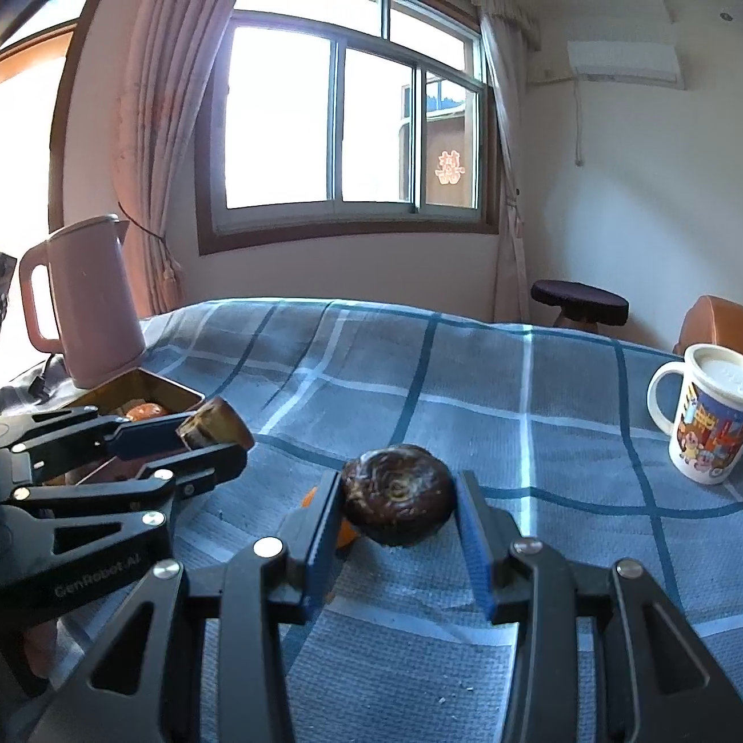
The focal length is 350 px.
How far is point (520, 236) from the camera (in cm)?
213.9
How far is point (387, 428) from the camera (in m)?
0.289
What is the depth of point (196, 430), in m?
0.145
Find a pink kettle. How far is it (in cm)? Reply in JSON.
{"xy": [99, 344], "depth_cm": 34.6}
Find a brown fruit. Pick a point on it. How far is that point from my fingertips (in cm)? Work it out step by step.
Where the fingertips would meet: pixel (398, 487), depth ≈ 12.9 cm
Brown fruit: pixel (400, 494), depth ≈ 10.8 cm
Ahead = object depth − fingertip depth = 10.8 − 12.9 = -2.1 cm
Right of the fingertips ≈ 0.1 cm
Down from the fingertips ≈ -0.4 cm
Distance = √(ahead² + right² + down²) = √((-2.1)² + 0.1² + (-0.4)²) = 2.1 cm
